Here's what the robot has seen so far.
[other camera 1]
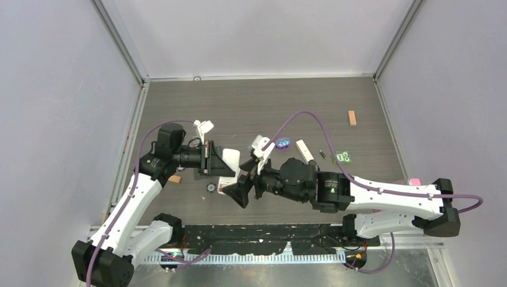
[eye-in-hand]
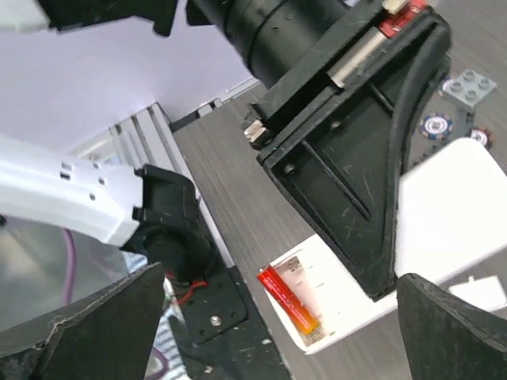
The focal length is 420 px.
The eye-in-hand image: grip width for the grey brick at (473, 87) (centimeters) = 3.6
